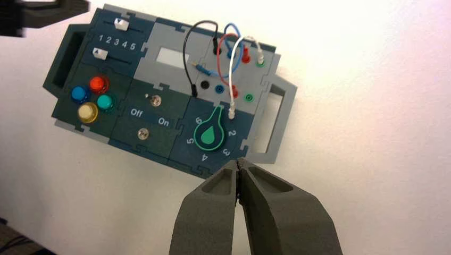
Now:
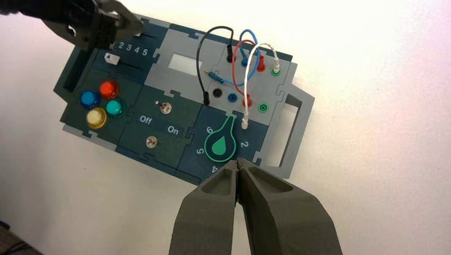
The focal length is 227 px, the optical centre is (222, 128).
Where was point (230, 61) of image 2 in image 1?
[216, 53]
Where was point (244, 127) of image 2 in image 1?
[231, 116]
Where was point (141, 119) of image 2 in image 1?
[132, 112]
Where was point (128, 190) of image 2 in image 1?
[123, 181]
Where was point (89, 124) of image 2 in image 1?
[81, 118]
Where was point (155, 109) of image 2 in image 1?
[145, 102]
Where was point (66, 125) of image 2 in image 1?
[58, 120]
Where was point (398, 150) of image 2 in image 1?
[376, 133]
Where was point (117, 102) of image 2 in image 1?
[108, 96]
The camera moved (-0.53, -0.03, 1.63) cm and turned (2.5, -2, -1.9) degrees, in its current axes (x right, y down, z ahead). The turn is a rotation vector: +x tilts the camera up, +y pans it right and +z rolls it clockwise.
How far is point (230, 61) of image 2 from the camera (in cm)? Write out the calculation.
Same point in image 1: (216, 53)
Lens distortion: small
Corrected for the turn = (216, 53) rotated by (-2.5, 2, 1.9) degrees = (226, 64)
Shift in x = 226 - 230 = -4 px, too small to triangulate
Depth ≈ 33.0 cm
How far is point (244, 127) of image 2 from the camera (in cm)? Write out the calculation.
Same point in image 1: (231, 116)
Lens distortion: small
Corrected for the turn = (231, 116) rotated by (-2.5, 2, 1.9) degrees = (239, 126)
Shift in x = 239 - 244 = -5 px, too small to triangulate
Depth ≈ 29.2 cm
